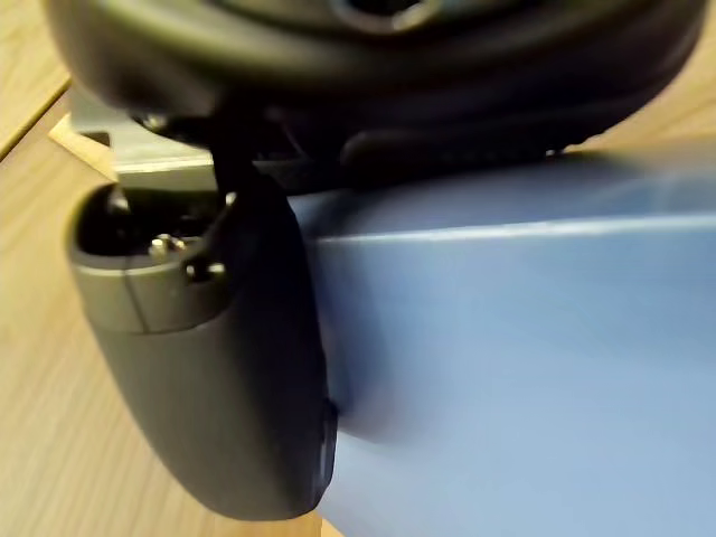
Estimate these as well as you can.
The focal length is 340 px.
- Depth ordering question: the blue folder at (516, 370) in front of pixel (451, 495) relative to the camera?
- Yes
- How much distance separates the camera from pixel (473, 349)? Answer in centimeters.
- Somewhere near 6.8 cm.
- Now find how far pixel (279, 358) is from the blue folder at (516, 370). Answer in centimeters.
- It comes to 4.6 cm.
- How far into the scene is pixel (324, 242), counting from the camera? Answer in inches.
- The depth is 2.8 in.
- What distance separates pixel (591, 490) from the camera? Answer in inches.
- About 3.1 in.
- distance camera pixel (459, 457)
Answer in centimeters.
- It's about 8.9 cm away.
